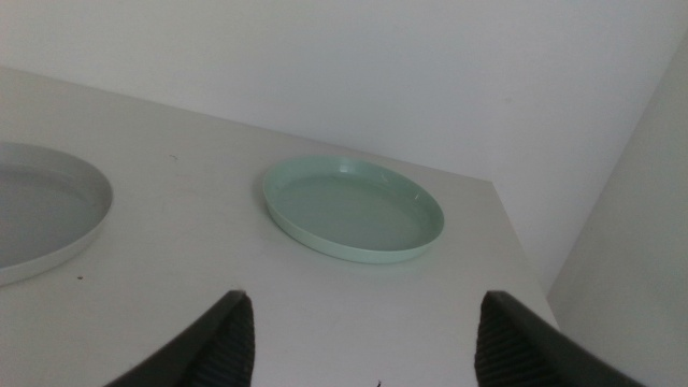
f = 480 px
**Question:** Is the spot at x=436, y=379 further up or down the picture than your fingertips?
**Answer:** Down

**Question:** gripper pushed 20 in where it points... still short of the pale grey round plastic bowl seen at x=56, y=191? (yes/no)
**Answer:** No

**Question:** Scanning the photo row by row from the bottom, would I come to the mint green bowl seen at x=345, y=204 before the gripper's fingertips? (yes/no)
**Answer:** No

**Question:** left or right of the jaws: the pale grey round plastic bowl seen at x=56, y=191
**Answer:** left

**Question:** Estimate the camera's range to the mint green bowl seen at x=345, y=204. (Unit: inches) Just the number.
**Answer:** 20.2

